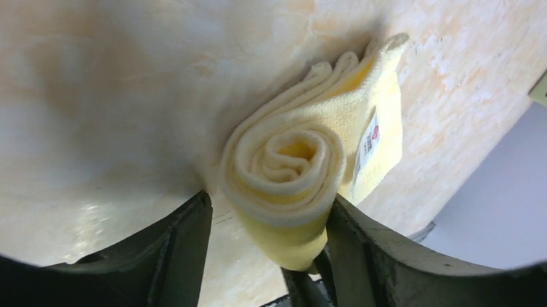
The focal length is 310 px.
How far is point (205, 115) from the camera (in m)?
0.12
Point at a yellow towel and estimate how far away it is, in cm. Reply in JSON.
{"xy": [314, 147], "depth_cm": 13.1}
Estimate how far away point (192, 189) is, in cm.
14.3
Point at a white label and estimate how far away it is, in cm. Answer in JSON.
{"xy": [370, 141], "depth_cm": 17.7}
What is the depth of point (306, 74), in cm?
14.3
